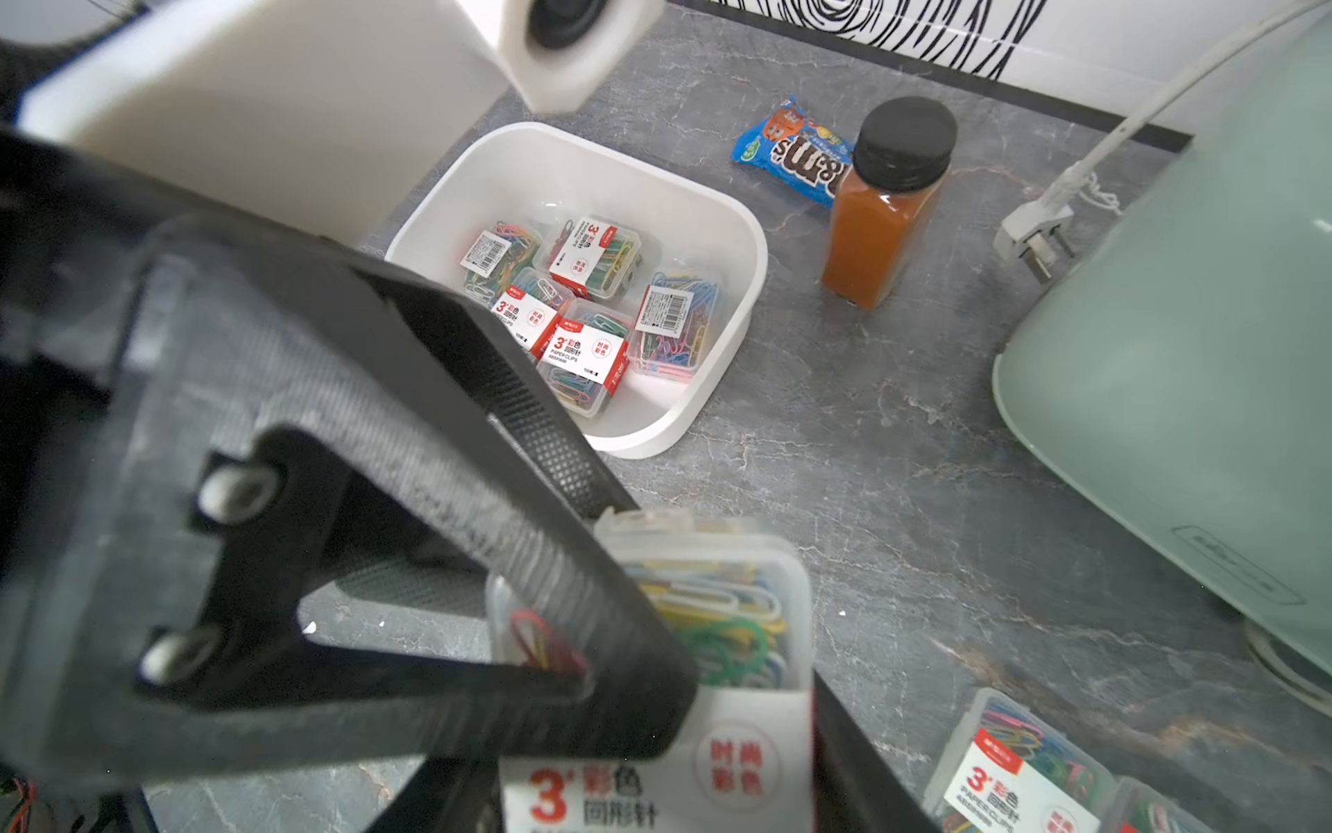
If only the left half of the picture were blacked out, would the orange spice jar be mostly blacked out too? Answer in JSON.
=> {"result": "no"}
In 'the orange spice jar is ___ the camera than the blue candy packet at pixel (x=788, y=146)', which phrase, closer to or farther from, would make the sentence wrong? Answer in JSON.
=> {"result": "farther from"}
